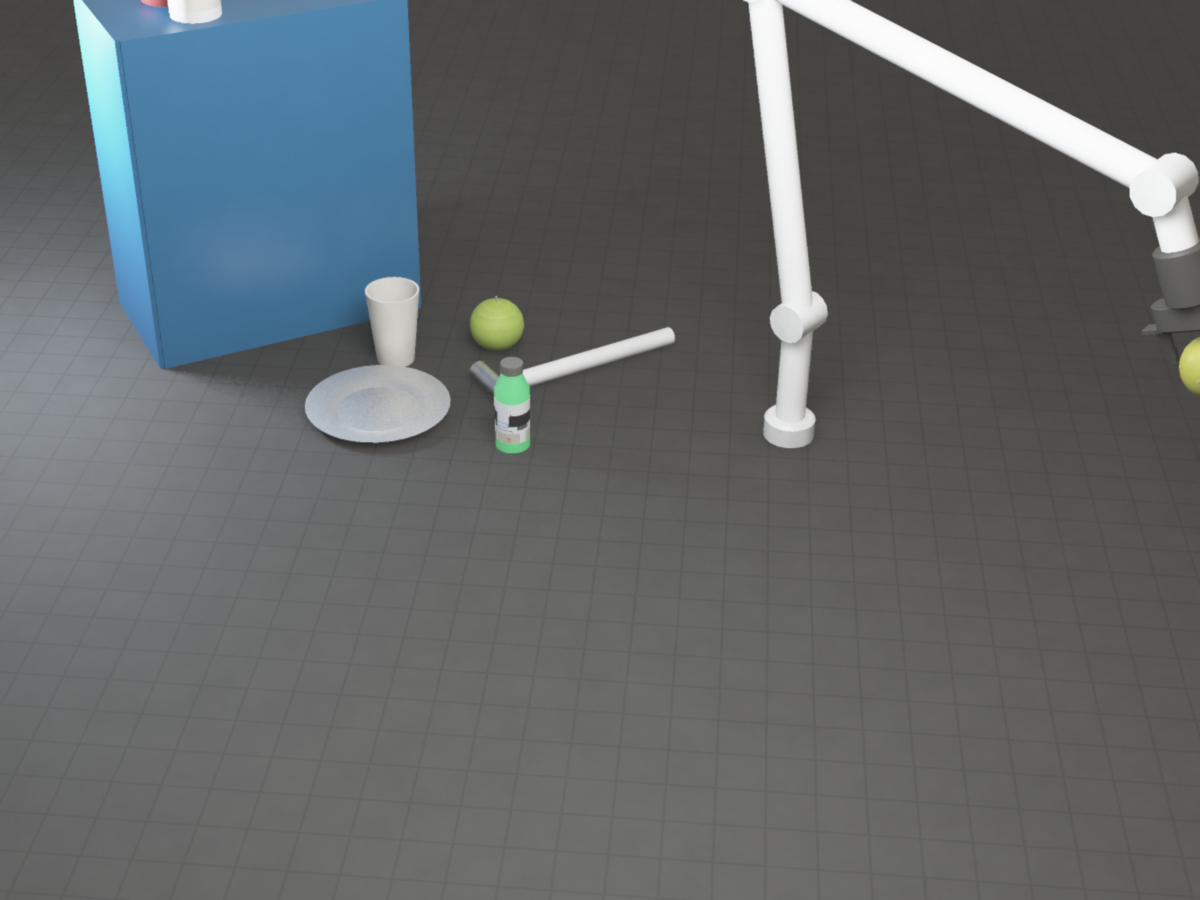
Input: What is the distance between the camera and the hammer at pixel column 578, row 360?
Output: 2.58 meters.
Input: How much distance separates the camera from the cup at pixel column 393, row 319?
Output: 2.55 meters.
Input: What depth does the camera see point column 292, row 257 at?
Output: 2.60 meters.
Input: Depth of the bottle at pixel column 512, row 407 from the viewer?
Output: 2.38 meters.
